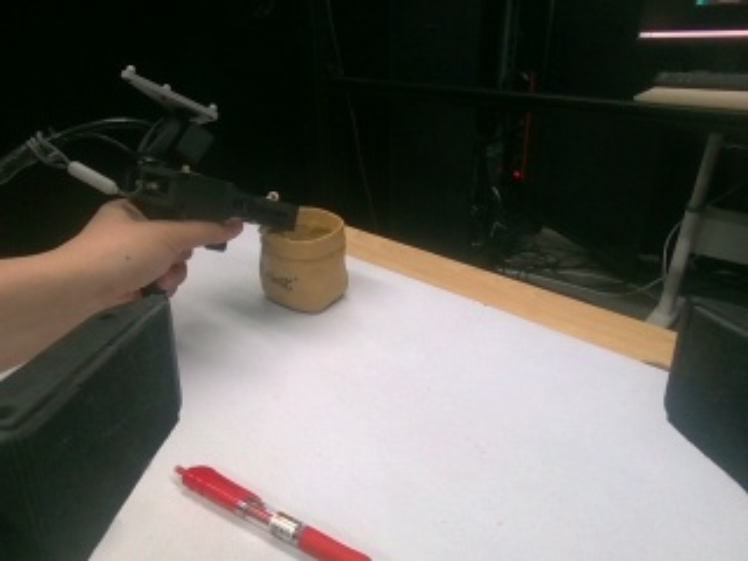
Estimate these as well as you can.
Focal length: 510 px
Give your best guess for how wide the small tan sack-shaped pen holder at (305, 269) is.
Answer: I'd estimate 7.8 centimeters.
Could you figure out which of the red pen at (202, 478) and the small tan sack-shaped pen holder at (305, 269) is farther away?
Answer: The more distant is the small tan sack-shaped pen holder.
